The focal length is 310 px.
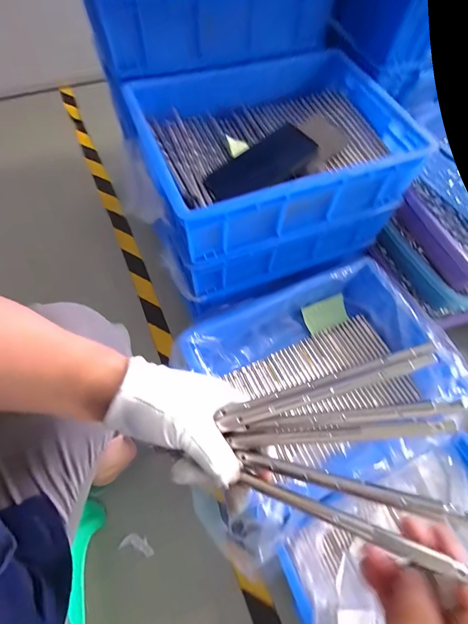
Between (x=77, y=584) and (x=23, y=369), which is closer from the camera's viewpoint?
(x=23, y=369)

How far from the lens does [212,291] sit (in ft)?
1.85

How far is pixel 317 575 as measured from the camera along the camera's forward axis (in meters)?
0.48

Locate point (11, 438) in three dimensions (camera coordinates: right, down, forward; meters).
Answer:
(-0.214, 0.122, 0.298)

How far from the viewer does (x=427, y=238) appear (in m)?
0.64

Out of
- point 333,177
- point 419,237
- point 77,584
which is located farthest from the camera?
point 419,237

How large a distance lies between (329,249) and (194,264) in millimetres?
278

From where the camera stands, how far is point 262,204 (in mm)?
413

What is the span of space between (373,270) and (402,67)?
1.175 ft

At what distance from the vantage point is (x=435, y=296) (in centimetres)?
71.8

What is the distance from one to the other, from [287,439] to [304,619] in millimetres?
443

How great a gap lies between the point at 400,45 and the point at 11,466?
0.80m

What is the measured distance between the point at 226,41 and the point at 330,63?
0.20 metres

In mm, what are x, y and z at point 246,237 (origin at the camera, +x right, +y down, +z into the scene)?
(19, -112, 467)

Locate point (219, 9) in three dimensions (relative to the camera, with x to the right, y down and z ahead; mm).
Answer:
(-23, -484, 496)

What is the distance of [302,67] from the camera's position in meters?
0.59

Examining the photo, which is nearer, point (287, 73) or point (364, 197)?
point (364, 197)

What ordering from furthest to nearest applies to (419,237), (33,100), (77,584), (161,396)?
(33,100) → (419,237) → (77,584) → (161,396)

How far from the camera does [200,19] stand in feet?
1.61

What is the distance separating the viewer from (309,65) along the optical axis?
0.59 metres

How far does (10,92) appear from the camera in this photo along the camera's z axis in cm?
117.2

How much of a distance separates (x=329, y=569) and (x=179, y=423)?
1.513 feet
